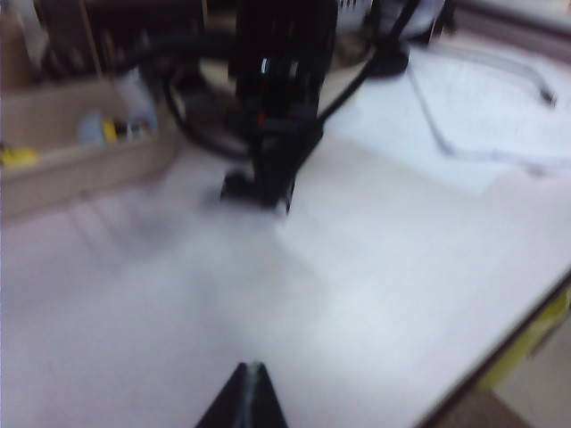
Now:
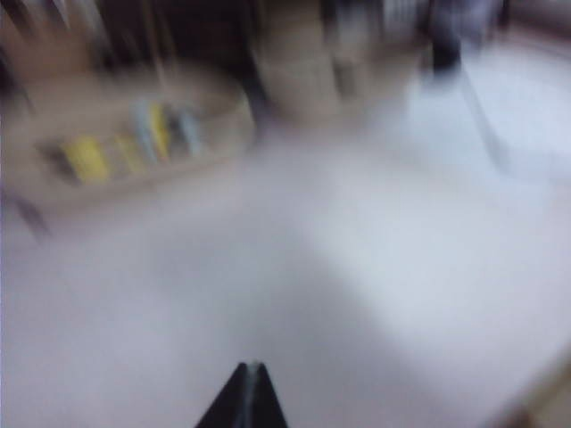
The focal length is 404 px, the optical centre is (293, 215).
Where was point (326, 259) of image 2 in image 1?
[276, 268]
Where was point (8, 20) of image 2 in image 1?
out of view
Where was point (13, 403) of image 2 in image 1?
out of view
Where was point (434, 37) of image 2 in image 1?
[384, 47]
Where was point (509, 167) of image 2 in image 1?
[455, 170]
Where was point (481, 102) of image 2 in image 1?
[429, 109]
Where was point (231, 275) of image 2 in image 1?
[179, 291]
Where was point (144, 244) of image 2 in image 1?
[87, 263]
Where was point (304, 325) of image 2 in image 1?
[253, 338]
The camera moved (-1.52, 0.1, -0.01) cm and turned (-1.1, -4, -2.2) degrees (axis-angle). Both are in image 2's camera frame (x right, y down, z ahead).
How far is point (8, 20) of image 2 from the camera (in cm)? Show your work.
Match in image 1: out of view, so can't triangulate
Estimated depth ≈ 29.6 cm
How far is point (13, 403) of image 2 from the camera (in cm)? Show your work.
Match in image 1: out of view, so can't triangulate
Estimated depth ≈ 19.1 cm
